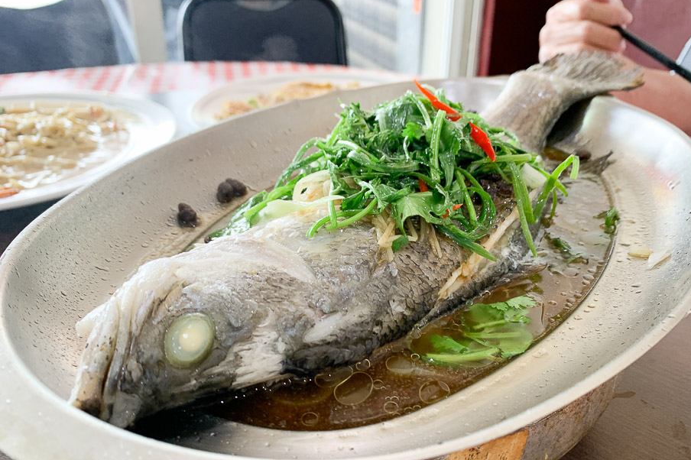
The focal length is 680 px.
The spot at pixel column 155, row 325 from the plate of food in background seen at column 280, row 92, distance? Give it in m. approximately 0.400 m
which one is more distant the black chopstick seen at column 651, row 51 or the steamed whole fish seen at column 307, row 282 the black chopstick
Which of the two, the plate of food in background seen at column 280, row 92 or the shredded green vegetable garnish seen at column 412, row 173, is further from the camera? the plate of food in background
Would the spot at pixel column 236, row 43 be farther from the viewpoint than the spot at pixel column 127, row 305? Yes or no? yes
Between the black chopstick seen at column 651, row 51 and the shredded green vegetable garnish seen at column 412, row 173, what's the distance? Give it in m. approximately 0.292 m
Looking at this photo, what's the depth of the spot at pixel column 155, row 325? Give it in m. approximately 0.290 m
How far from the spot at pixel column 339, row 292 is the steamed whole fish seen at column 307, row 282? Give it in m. approximately 0.016 m
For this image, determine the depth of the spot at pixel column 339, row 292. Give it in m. approximately 0.327 m
